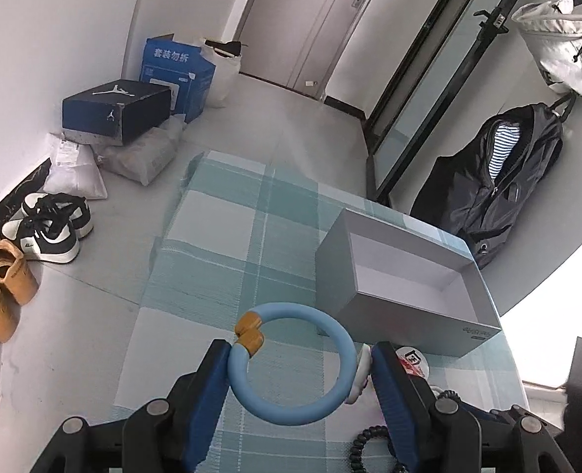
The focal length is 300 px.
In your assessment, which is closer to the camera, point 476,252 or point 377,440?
point 377,440

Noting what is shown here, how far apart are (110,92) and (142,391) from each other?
1026mm

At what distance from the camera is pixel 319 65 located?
2.182 metres

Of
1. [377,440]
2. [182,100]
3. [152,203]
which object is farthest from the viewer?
[182,100]

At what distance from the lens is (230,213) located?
1.005ft

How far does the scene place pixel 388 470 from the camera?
0.172 meters

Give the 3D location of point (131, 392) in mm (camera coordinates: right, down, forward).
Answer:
(-103, 95, 154)

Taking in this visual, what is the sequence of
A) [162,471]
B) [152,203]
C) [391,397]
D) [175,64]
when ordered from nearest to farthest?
1. [162,471]
2. [391,397]
3. [152,203]
4. [175,64]

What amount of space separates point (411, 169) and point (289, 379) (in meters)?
1.076

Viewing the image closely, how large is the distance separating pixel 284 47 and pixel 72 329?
7.814ft

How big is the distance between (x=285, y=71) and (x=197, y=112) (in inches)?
48.14

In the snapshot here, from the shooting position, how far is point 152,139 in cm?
90.1

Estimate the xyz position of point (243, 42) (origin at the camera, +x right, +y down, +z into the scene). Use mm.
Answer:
(-394, -1594, 2101)

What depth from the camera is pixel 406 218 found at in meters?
0.442

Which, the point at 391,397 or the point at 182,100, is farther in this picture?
the point at 182,100

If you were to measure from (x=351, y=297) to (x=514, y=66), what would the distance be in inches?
39.81

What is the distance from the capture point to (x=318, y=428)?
7.20 inches

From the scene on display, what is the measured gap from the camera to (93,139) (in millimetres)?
769

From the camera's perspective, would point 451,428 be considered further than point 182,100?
No

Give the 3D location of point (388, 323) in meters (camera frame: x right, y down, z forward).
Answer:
(0.078, 0.068, 0.228)

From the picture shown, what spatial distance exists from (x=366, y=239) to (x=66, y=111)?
38.59 inches

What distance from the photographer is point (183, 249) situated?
0.250 meters

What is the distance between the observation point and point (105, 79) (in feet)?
2.934
